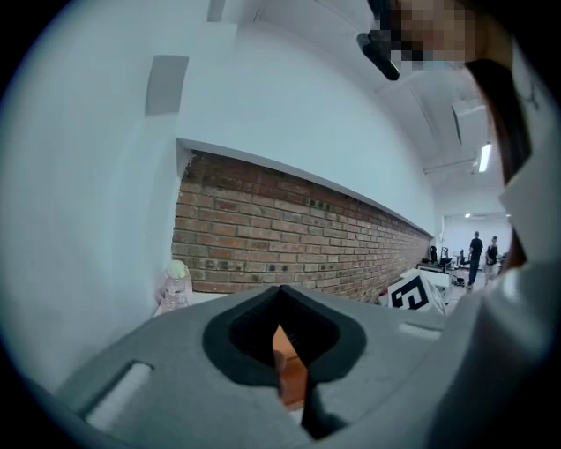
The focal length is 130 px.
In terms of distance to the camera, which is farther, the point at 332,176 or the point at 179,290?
the point at 332,176

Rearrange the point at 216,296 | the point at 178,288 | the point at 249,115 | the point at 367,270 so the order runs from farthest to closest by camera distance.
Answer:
the point at 367,270 → the point at 216,296 → the point at 249,115 → the point at 178,288

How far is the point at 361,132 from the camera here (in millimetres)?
858

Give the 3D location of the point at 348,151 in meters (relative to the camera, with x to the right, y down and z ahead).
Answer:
(0.459, -0.491, 0.770)

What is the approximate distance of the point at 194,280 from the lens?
55.3cm

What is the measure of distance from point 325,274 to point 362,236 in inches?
19.93

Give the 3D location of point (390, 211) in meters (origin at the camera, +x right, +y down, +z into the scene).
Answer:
(1.066, -0.127, 1.079)

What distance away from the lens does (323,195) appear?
856mm

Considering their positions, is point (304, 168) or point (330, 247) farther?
point (330, 247)

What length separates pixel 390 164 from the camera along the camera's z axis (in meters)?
1.07

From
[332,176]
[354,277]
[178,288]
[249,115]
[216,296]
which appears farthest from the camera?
[354,277]

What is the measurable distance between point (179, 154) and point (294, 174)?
0.56m

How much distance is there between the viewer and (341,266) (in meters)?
0.94

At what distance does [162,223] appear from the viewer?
434 mm

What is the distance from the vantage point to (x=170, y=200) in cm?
47.8

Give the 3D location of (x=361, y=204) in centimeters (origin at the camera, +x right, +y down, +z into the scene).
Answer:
(69.2, -17.3, 103.6)

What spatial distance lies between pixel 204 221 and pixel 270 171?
432mm

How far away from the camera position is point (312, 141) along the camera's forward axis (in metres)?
0.64

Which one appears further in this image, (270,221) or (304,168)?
(270,221)

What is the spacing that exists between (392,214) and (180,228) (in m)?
1.79

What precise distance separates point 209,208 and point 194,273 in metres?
0.32

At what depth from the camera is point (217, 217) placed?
0.60m

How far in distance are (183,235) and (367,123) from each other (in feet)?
5.39
